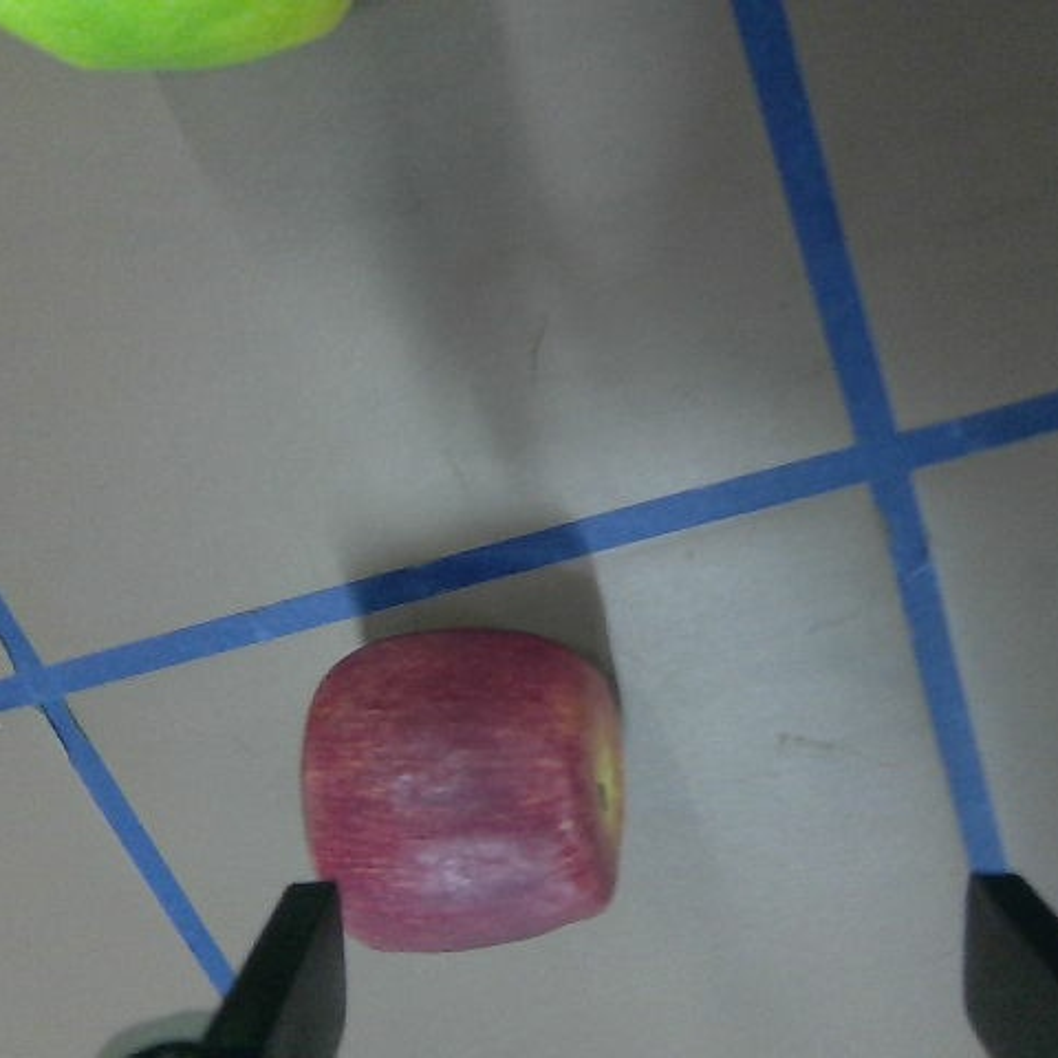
**Question:** What's the red apple's width?
A: 0.13m
B: 0.07m
C: 0.04m
D: 0.02m
**Answer:** B

**Question:** What is the depth value of the red apple?
A: 0.38m
B: 0.12m
C: 0.21m
D: 0.66m
**Answer:** C

